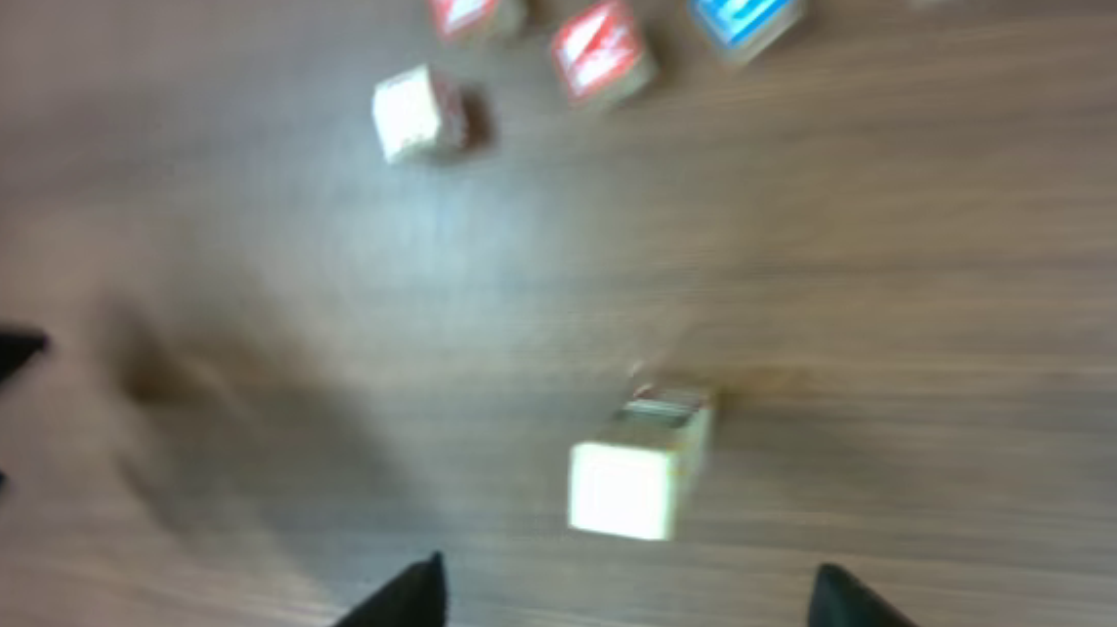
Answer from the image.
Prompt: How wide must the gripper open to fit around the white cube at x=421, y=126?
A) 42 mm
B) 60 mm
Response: A

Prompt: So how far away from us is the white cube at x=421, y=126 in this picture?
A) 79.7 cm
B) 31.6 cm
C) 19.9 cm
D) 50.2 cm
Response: B

